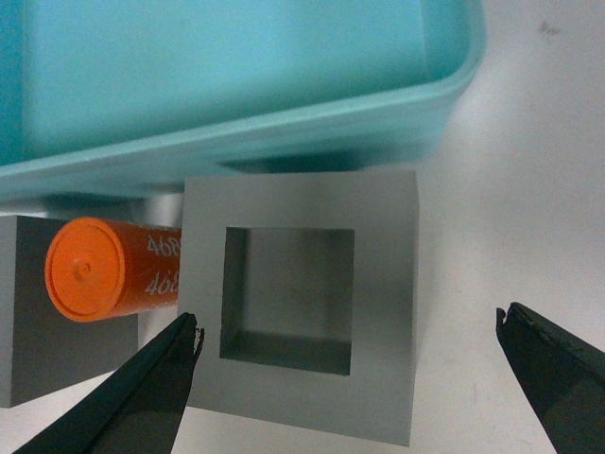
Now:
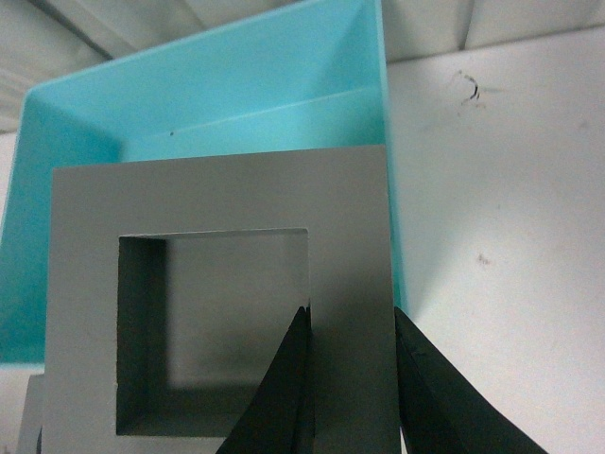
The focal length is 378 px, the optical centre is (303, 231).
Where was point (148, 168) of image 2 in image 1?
moved
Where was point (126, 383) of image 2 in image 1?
on the gripper
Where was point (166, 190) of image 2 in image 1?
moved
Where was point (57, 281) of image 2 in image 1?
moved
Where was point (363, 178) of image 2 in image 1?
moved
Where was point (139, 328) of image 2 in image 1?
on the gripper
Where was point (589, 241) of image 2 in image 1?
out of view
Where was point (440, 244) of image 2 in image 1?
[486, 17]
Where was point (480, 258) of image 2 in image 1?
[547, 29]
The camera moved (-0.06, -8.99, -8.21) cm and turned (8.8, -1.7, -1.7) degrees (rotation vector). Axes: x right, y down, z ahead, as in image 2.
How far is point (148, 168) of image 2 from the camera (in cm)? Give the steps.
In image 1: it moved, so can't triangulate
Depth ≈ 9.8 cm
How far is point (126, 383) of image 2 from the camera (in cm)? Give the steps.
In image 1: it moves with the camera, so can't triangulate
Depth ≈ 9.7 cm
